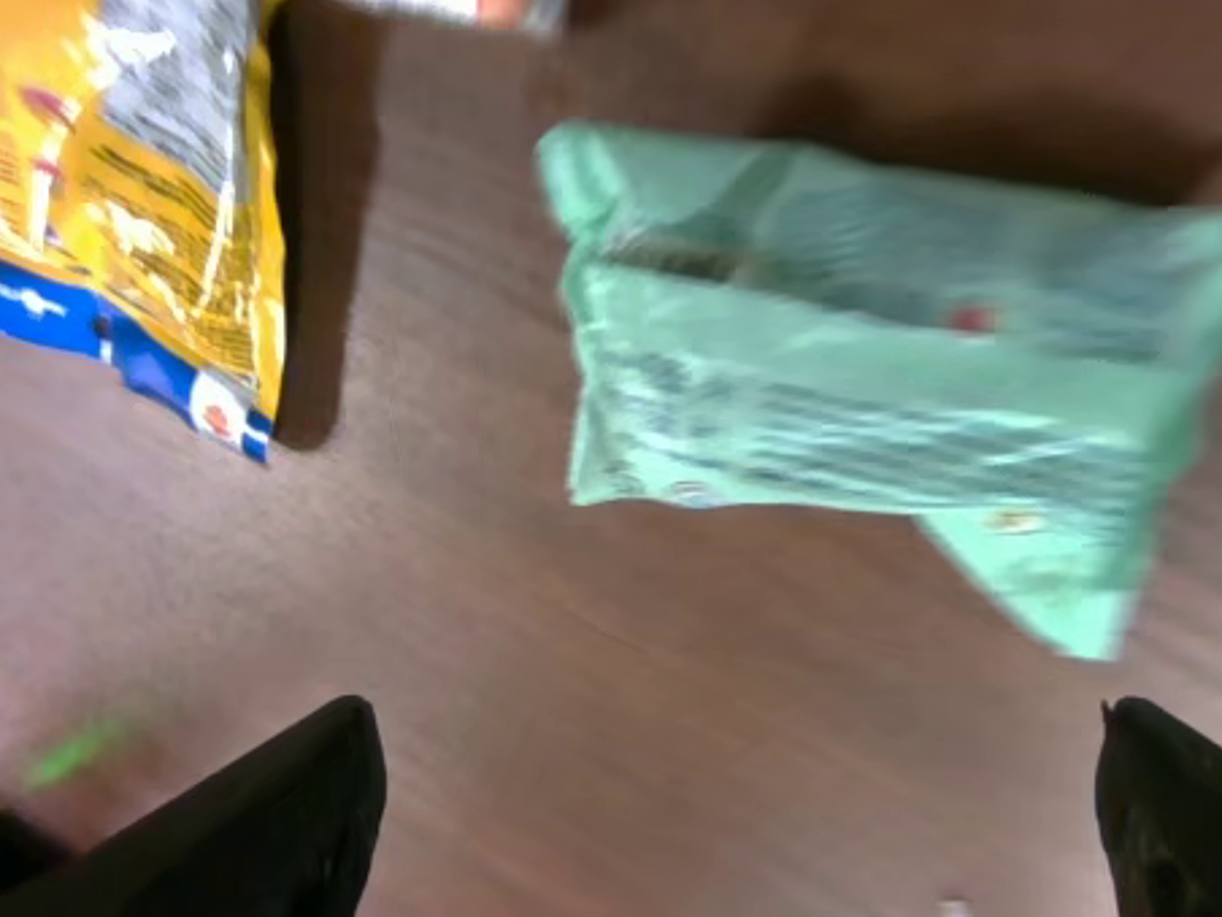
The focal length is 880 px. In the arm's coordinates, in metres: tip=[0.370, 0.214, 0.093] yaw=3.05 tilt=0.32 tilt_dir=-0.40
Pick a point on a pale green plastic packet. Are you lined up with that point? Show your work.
Pale green plastic packet: at (917, 344)
Spot straight below the gripper: (840, 517)
Error right in the image ≈ 0.010 m
Error up in the image ≈ 0.030 m
Image right, in the arm's axes = (cos(yaw), sin(yaw)) = (cos(3.05), sin(3.05)) = (-0.996, 0.091)
Image up, in the arm's axes = (-sin(yaw), cos(yaw)) = (-0.091, -0.996)
Move = error right × image right + error up × image up = 0.010 × (-0.996, 0.091) + 0.030 × (-0.091, -0.996) = (-0.013, -0.029) m
Goal = tip + move = (0.370, 0.214) + (-0.013, -0.029) = (0.357, 0.185) m
Length of the move = √((-0.013)² + (-0.029)²) = 0.032 m
Lined up (within 0.02 m)? 0.032 ≥ 0.02, so no
